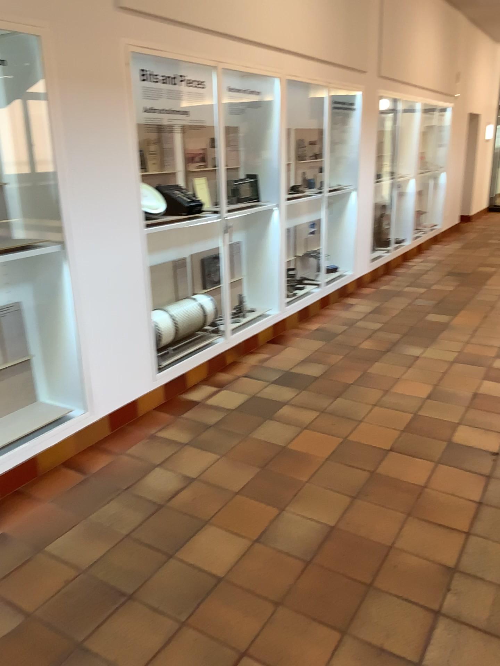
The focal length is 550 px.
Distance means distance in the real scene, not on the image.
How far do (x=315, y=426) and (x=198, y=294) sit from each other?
1.60 meters

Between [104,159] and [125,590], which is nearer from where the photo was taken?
[125,590]

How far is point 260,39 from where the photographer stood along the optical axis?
157 inches

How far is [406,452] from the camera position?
9.77 feet

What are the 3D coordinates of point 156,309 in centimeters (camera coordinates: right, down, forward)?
(-64, -11, 384)

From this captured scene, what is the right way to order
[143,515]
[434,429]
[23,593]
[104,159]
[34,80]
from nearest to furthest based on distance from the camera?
[23,593] < [143,515] < [34,80] < [104,159] < [434,429]

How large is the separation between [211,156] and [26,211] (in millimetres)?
1798

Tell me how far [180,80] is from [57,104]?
1.56m

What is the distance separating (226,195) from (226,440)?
2.14 metres

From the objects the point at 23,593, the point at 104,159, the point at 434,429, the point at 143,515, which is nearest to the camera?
the point at 23,593

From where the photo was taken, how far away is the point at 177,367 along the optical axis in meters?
3.86

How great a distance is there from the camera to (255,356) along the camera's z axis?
14.5 ft

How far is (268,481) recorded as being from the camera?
2777 millimetres

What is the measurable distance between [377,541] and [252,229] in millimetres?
3170

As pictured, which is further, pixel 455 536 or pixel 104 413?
pixel 104 413

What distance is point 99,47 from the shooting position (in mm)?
2846

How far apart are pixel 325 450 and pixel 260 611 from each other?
3.81 feet

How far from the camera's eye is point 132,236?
3293 mm

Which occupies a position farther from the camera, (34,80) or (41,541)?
(34,80)

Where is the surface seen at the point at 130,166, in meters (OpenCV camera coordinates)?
(-0.68, -0.91, 3.16)

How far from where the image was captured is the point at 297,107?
4816mm

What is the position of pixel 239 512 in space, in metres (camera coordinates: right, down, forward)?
(-0.04, 0.86, 2.54)

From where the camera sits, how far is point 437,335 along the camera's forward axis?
4777 mm
